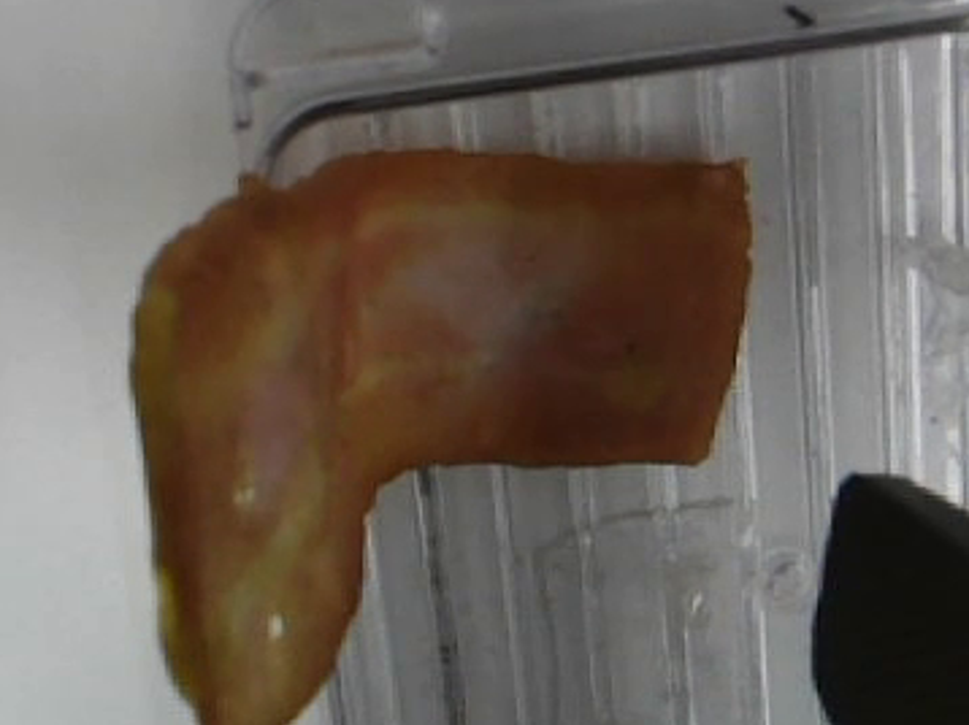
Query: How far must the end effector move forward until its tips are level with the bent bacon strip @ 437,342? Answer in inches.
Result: 2.3 in
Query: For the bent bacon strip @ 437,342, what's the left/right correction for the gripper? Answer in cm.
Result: 2.0 cm to the right
